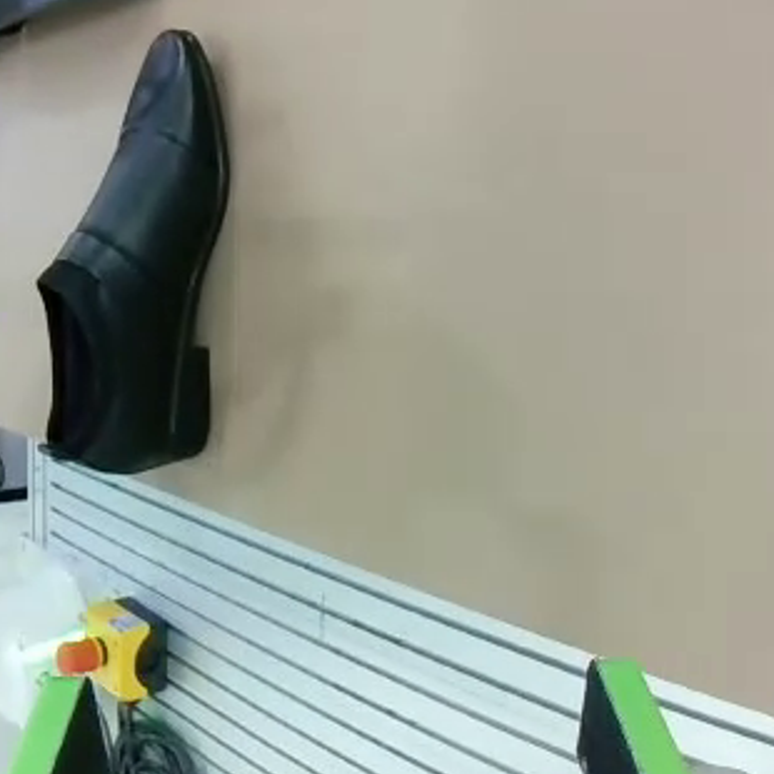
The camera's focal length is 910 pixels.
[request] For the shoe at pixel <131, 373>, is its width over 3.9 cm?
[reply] yes
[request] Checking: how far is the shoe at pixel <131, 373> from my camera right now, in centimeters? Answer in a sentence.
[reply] The shoe at pixel <131, 373> lies at roughly 50.5 cm from the camera.
